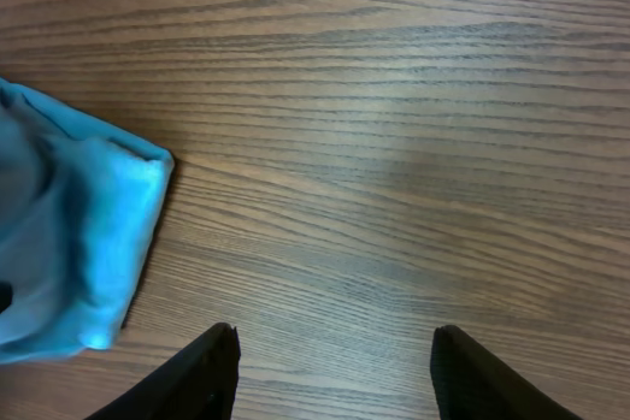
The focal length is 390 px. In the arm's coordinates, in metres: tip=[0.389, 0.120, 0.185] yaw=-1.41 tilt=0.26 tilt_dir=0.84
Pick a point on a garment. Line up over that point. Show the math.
Garment: pixel (70, 267)
Where the gripper would land: (380, 191)
Error right in the image ≈ -0.250 m
Error up in the image ≈ -0.070 m
Image right, in the arm's axes = (cos(yaw), sin(yaw)) = (cos(-1.41), sin(-1.41)) = (0.160, -0.987)
Image up, in the arm's axes = (-sin(yaw), cos(yaw)) = (0.987, 0.160)
Move = error right × image right + error up × image up = -0.250 × (0.160, -0.987) + (-0.070) × (0.987, 0.160) = (-0.109, 0.236) m
Target = tip + move = (0.389, 0.120) + (-0.109, 0.236) = (0.280, 0.356) m
Length of the move = √((-0.109)² + 0.236²) = 0.260 m
Already lined up (within 0.02 m)? 0.260 ≥ 0.02, so no
